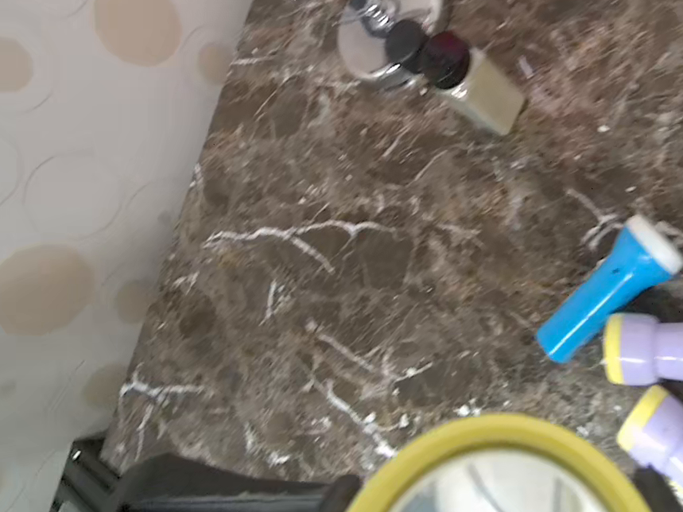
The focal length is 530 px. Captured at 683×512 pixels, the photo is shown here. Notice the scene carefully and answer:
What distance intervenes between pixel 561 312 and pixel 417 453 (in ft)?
1.078

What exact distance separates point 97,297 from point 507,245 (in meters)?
0.584

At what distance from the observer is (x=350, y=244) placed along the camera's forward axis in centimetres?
58.0

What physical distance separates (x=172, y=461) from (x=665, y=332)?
280 mm

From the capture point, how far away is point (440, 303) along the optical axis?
487mm

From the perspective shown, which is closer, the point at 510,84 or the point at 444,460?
the point at 444,460

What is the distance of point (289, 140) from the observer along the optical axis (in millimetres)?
679

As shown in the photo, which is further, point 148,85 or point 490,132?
point 148,85

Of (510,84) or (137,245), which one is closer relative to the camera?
(510,84)

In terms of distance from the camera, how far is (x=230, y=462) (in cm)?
64.0

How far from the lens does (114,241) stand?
82.0 centimetres

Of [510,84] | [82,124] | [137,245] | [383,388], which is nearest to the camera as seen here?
[510,84]

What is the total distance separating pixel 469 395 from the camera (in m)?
0.451

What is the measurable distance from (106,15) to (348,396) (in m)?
0.544

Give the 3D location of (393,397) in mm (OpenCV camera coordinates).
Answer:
(52, 119, 506)

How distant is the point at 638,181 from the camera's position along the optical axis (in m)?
0.374

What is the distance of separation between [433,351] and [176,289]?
405mm

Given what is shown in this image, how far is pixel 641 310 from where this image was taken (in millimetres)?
358

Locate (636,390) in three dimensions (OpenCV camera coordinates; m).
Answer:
(0.211, 0.093, 0.354)

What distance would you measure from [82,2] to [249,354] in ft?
1.469

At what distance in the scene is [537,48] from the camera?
18.05 inches

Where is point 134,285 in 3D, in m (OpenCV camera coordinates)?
(-0.264, 0.032, 0.850)

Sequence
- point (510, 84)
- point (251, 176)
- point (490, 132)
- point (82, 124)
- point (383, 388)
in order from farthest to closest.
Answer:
point (82, 124)
point (251, 176)
point (383, 388)
point (490, 132)
point (510, 84)
